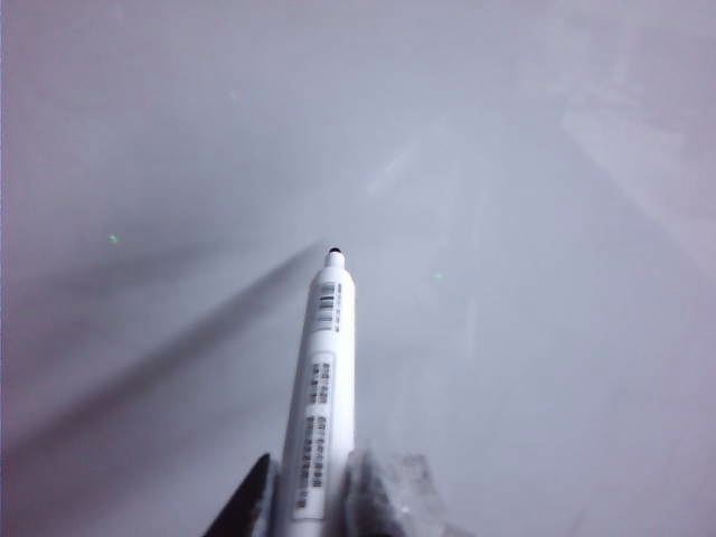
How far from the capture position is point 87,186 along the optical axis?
0.227m

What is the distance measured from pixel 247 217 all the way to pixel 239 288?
1.46 inches

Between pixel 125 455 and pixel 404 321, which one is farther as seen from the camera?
pixel 125 455

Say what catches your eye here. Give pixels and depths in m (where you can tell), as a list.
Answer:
- whiteboard (503,168)
- marker pen (319,392): 0.106 m

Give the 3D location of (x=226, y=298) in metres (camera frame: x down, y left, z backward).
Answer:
(0.015, 0.066, -0.243)

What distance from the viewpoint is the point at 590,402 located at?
237 mm

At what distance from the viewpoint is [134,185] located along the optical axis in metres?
0.223

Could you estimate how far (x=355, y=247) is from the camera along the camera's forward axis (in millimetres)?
220

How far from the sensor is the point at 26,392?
29.9cm

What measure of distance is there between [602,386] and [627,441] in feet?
0.119

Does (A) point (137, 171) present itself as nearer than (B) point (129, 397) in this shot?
Yes

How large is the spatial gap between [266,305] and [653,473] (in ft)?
0.680

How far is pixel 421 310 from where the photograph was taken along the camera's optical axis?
22.9 centimetres

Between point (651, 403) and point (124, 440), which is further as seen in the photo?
point (124, 440)

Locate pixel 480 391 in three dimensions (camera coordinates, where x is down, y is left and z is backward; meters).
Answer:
(0.060, -0.056, -0.245)

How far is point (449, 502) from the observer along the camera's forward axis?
0.934 feet

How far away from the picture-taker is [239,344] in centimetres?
25.5

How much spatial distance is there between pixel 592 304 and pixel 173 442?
23.9 centimetres
